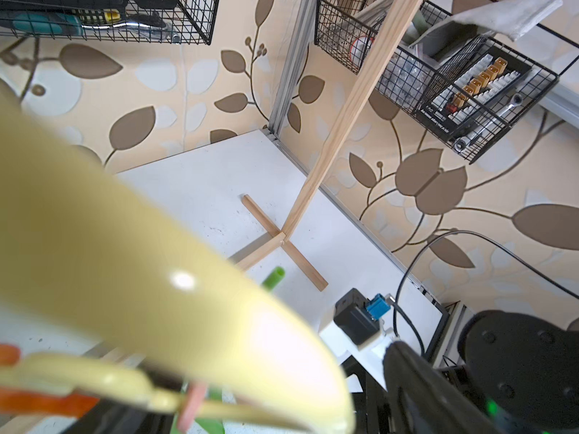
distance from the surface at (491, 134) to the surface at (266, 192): 45.5 centimeters.
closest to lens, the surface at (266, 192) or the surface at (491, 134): The surface at (491, 134).
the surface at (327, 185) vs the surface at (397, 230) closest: The surface at (397, 230).
